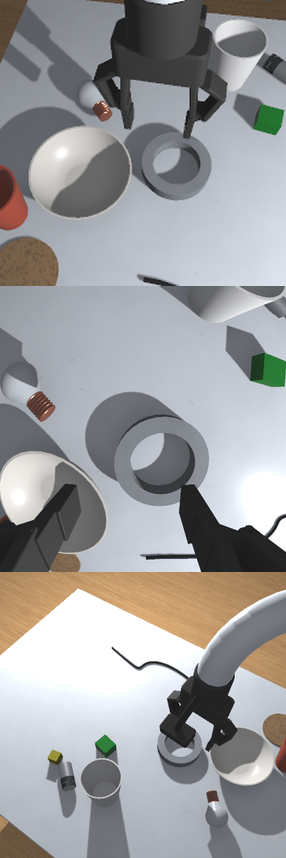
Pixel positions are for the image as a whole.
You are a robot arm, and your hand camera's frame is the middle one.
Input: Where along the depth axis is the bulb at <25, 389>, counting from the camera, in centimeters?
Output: 17.3 centimeters
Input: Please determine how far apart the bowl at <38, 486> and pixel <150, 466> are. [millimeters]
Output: 162 millimeters
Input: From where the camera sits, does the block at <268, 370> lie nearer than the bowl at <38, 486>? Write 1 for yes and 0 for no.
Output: 1
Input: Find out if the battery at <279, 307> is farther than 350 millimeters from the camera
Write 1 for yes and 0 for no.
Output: 0
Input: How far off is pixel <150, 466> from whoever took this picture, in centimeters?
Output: 23.5 centimeters
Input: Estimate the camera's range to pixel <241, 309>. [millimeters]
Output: 141 millimeters
